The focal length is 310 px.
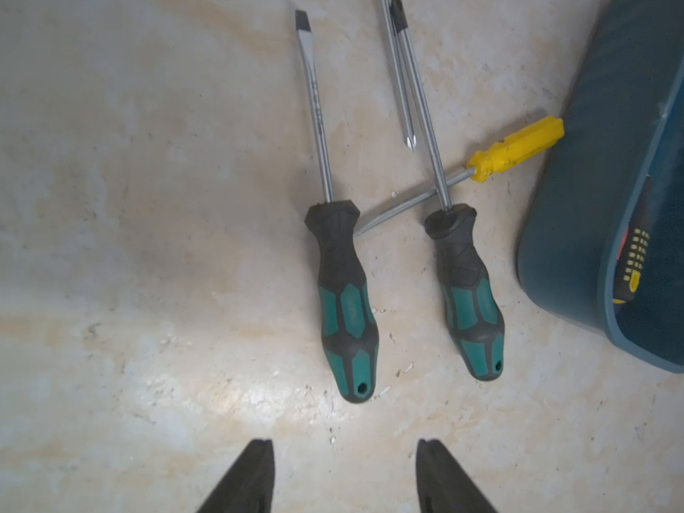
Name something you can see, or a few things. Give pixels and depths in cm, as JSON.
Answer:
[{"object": "desktop", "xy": [78, 222], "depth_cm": 12.2}, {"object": "green cross-head twin", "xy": [467, 289], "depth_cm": 17.6}, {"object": "slimmer yellow screwdriver", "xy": [512, 147], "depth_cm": 19.1}, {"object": "green flat-blade screwdriver", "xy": [344, 293], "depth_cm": 14.6}]

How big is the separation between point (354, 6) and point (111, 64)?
0.366 feet

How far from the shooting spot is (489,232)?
212 mm

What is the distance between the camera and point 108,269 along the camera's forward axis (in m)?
0.127

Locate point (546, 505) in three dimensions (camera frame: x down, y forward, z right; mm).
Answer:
(224, 285, 196)

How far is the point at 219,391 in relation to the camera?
152mm

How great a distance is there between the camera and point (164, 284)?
137 mm

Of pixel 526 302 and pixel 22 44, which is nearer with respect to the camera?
pixel 22 44

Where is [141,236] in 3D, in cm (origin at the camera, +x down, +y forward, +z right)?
(-0.8, 13.1, -8.7)

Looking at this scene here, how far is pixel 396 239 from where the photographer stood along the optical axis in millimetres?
183

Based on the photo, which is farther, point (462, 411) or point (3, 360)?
point (462, 411)

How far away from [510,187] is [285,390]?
0.628 feet

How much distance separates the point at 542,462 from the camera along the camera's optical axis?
10.70 inches

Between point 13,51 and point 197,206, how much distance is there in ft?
0.246

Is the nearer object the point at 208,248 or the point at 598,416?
the point at 208,248

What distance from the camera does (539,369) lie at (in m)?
0.251

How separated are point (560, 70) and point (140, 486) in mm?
341

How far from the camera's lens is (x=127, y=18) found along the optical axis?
12.2 centimetres
